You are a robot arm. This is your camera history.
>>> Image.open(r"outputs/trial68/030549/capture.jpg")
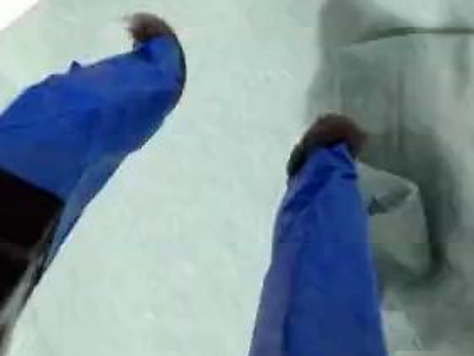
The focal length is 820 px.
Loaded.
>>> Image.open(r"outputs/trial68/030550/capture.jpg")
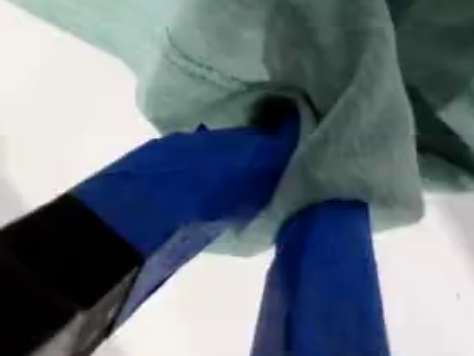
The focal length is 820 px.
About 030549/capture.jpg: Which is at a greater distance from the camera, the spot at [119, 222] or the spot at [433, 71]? The spot at [119, 222] is farther.
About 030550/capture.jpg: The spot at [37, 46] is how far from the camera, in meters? Its depth is about 0.291 m.
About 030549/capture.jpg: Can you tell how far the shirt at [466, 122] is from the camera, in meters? Around 0.246 m.
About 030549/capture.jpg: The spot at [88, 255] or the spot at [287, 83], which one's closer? The spot at [287, 83] is the nearer one.
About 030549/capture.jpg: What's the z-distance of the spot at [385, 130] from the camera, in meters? 0.263 m or so.
